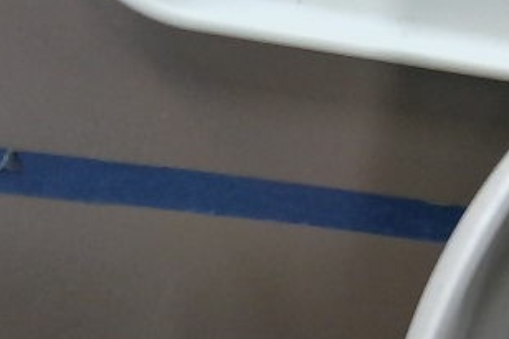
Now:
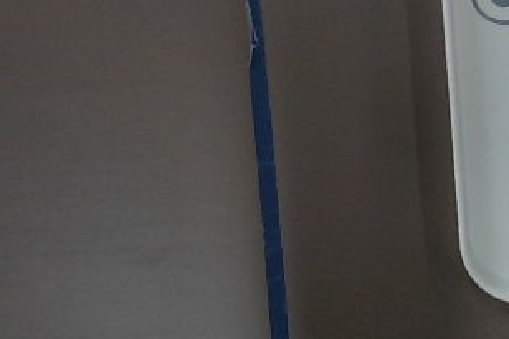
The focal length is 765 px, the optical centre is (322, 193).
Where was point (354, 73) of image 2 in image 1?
out of view
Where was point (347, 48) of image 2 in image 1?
out of view
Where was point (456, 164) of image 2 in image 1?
out of view
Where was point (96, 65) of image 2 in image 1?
out of view
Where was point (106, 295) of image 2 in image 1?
out of view
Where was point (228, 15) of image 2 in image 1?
out of view
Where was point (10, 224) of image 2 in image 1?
out of view
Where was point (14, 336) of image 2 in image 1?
out of view
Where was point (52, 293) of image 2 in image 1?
out of view
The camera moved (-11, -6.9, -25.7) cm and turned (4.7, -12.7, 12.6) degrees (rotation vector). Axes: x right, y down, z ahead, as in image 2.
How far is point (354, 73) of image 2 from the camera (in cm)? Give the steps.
Match in image 1: out of view, so can't triangulate
Estimated depth ≈ 42.3 cm
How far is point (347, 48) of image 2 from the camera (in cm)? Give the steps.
Match in image 1: out of view, so can't triangulate
Estimated depth ≈ 42.2 cm
